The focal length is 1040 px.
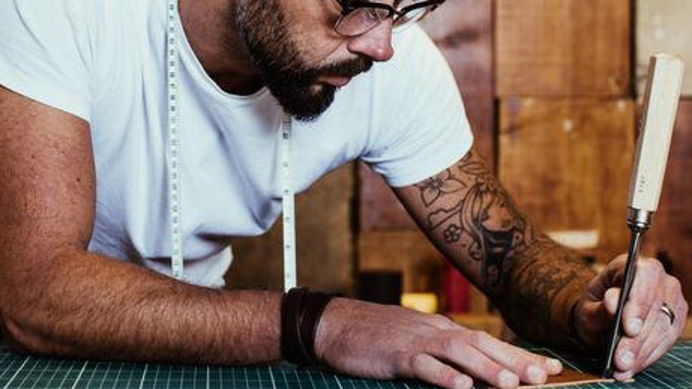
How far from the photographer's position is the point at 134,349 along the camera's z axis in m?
1.54

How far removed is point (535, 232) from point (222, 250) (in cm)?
68

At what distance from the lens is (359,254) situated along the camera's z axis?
3.16m

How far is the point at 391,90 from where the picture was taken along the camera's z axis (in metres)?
2.10

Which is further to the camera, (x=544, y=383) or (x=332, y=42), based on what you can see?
(x=332, y=42)

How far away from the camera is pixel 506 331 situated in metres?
2.88

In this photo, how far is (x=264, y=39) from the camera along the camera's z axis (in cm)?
181

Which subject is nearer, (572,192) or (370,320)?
(370,320)

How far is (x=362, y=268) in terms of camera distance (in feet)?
10.4

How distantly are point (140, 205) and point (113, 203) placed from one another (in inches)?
2.4

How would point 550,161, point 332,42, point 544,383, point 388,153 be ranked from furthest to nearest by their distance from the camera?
1. point 550,161
2. point 388,153
3. point 332,42
4. point 544,383

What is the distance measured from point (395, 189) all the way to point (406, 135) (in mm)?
141

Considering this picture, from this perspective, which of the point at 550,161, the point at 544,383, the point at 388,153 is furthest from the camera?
the point at 550,161

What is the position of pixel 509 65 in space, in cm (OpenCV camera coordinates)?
(49, -39, 314)

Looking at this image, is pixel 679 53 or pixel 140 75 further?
pixel 679 53

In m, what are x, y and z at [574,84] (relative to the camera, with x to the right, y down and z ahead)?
(0.69, -0.33, 3.17)

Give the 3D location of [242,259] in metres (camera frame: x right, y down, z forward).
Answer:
(-0.31, 0.19, 3.13)

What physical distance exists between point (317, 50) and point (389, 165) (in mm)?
473

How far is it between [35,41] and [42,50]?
18 millimetres

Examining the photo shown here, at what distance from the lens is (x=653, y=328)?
1.57 m

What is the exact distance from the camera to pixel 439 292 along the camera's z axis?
126 inches

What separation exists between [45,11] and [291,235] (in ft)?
1.91

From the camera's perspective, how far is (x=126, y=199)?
1934 mm
